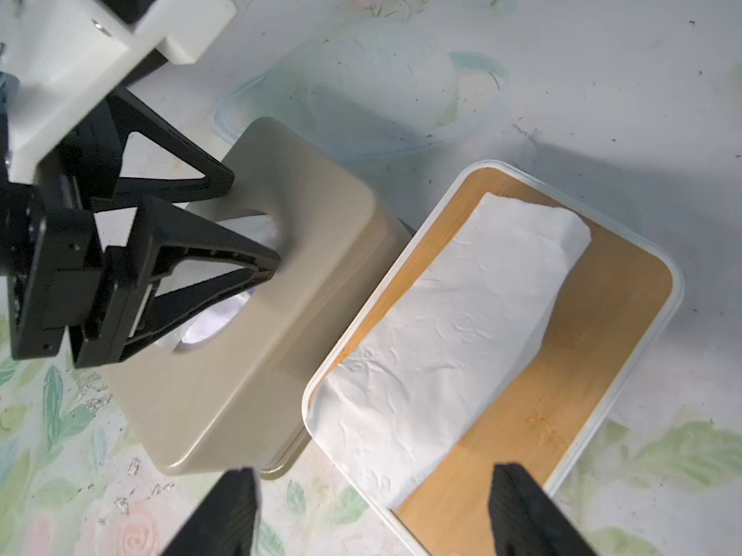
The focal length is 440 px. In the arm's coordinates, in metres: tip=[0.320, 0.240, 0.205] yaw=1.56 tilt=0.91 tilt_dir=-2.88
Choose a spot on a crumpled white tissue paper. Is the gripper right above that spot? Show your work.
Crumpled white tissue paper: pixel (452, 329)
Going straight down, the gripper lands at: (429, 462)
Offset right in the picture ≈ 0.011 m
Offset up in the picture ≈ 0.047 m
Picture right, in the arm's axes = (cos(yaw), sin(yaw)) = (cos(1.56), sin(1.56)) = (0.011, 1.000)
Picture up, in the arm's axes = (-sin(yaw), cos(yaw)) = (-1.000, 0.011)
Move = offset right × picture right + offset up × picture up = 0.011 × (0.011, 1.000) + 0.047 × (-1.000, 0.011) = (-0.047, 0.012) m
Goal = tip + move = (0.320, 0.240) + (-0.047, 0.012) = (0.273, 0.252) m
Length of the move = √((-0.047)² + 0.012²) = 0.049 m
Lined up (within 0.02 m)? 0.049 ≥ 0.02, so no
